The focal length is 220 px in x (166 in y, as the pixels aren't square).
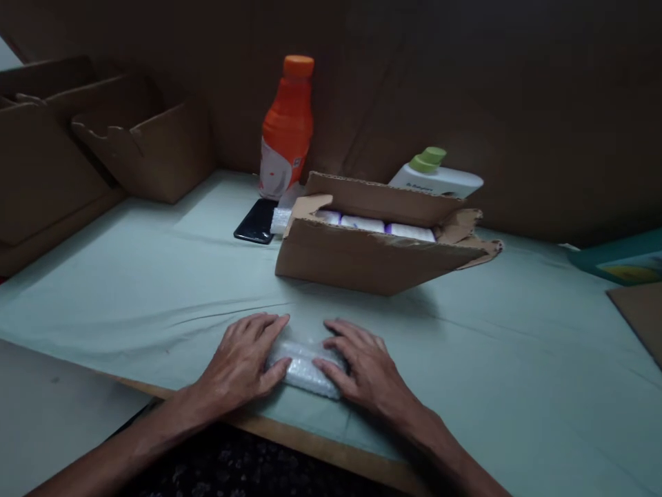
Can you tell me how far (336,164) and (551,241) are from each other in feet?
1.893

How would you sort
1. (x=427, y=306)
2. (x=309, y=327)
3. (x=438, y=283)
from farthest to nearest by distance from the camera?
1. (x=438, y=283)
2. (x=427, y=306)
3. (x=309, y=327)

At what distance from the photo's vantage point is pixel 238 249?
39.1cm

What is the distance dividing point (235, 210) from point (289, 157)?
180mm

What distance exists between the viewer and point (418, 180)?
17.91 inches

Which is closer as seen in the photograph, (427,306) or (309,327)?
(309,327)

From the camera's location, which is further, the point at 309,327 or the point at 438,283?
the point at 438,283

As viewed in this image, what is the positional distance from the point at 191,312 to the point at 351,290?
274 mm

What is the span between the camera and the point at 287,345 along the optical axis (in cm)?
29.5

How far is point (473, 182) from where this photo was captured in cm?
47.1

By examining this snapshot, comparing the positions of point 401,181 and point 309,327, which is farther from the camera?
point 401,181

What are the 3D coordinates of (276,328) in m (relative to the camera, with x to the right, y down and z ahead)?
(-0.068, 0.133, 0.265)

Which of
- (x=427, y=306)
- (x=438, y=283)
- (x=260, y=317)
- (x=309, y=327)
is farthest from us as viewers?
(x=438, y=283)

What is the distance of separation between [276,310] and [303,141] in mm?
390

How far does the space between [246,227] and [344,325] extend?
29.6 cm

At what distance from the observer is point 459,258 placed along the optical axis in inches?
11.21

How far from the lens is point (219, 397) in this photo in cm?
19.7

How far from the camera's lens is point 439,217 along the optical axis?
36.6 centimetres

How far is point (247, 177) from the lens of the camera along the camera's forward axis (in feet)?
1.780

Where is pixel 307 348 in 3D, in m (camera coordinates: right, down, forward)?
(-0.034, 0.184, 0.305)

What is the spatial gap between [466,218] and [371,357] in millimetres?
256

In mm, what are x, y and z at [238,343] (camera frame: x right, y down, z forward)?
(-111, 153, 245)

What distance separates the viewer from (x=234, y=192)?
1.617 feet
